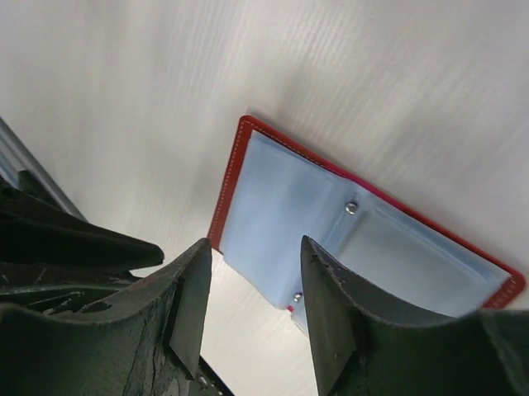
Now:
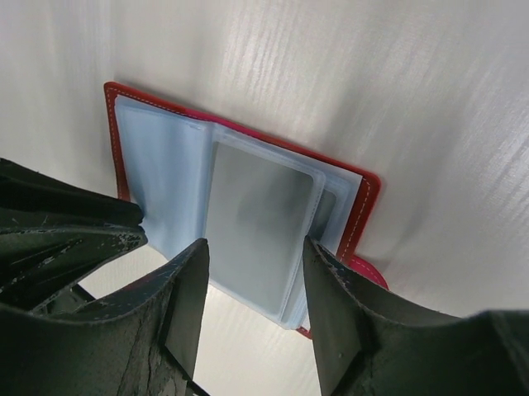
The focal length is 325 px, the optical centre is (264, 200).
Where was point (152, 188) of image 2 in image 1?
[262, 222]
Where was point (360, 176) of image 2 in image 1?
[508, 274]
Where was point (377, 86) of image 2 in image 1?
out of view
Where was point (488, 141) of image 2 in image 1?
out of view
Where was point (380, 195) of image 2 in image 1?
[524, 294]
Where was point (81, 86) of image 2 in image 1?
[208, 108]
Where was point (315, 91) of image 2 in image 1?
[480, 184]
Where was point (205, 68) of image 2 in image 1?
[360, 130]
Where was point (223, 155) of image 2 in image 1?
[358, 216]
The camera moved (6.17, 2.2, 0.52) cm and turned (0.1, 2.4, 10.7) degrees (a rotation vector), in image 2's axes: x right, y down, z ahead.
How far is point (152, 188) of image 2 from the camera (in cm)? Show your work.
In image 1: (262, 222)
Lens distortion: small
With the camera's turn undone = (262, 222) rotated by (-0.1, -2.4, -10.7) degrees = (253, 224)
Parallax in x = 253 - 152 = 101 px
Pixels from centre = 253 - 264 = -11 px
Depth = (focal length · move right - pixels from centre · move ahead) / parallax = (325 · 6.17 - (-11) · 0.52) / 101 = (2005.25 - (-5.72)) / 101 = 2010.97 / 101 = 19.9 cm
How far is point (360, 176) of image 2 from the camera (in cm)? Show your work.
In image 1: (508, 274)
Lens distortion: small
With the camera's turn undone = (508, 274) rotated by (-0.1, -2.4, -10.7) degrees = (497, 228)
Parallax in x = 497 - 360 = 137 px
Pixels from centre = 497 - 264 = 233 px
Depth = (focal length · move right - pixels from centre · move ahead) / parallax = (325 · 6.17 - 233 · 0.52) / 137 = (2005.25 - 121.16) / 137 = 1884.09 / 137 = 13.8 cm
